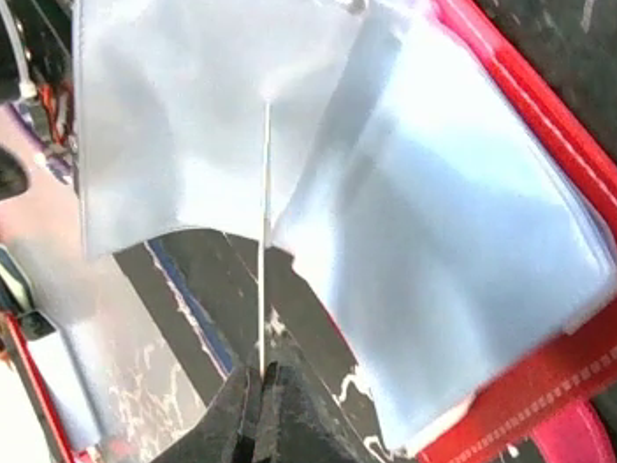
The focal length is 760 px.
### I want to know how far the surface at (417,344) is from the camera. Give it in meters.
0.173 meters

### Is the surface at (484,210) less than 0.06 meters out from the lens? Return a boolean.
False

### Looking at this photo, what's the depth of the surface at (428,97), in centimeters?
15.0 centimeters

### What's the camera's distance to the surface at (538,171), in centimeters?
13.3 centimeters

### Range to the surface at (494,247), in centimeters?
14.5 centimeters

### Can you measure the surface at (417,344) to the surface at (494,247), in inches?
1.5 inches

